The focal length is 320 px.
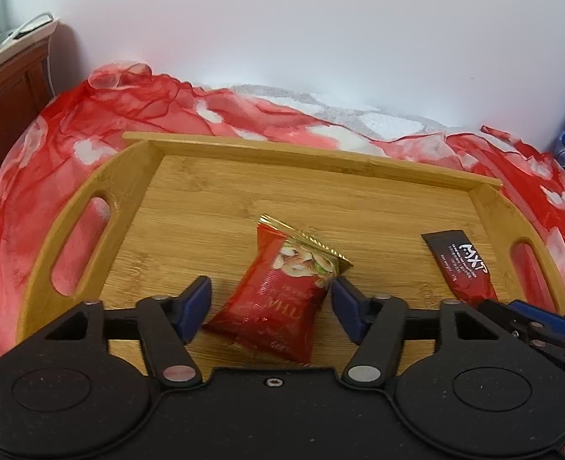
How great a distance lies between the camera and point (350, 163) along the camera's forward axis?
0.882ft

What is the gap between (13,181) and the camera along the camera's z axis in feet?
0.819

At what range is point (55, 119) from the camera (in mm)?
333

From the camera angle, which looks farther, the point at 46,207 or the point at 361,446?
the point at 46,207

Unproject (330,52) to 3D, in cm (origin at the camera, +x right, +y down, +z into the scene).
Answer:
(7.4, -26.2, 41.2)

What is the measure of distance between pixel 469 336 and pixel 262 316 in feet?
0.306

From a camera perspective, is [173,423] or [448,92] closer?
[173,423]

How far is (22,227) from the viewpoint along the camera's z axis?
8.11 inches

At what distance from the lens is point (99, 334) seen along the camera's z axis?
7.2cm

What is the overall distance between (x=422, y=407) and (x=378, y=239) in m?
0.187

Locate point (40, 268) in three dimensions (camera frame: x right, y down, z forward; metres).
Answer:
(-0.142, 0.026, 0.144)

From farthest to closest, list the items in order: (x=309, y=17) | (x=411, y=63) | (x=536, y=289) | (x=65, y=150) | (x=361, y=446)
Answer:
(x=411, y=63)
(x=309, y=17)
(x=65, y=150)
(x=536, y=289)
(x=361, y=446)

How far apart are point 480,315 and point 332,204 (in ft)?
0.570

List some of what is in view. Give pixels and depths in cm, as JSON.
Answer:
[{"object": "dark red stick sachet", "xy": [461, 269], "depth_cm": 20.2}, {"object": "red nut packet", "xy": [276, 295], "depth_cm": 15.2}, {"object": "wooden tray", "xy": [65, 231], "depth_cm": 16.7}]

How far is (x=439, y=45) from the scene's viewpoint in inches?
14.91

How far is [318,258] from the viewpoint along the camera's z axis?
17.0cm

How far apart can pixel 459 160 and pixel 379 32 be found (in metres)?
0.226

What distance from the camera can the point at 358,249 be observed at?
221 millimetres
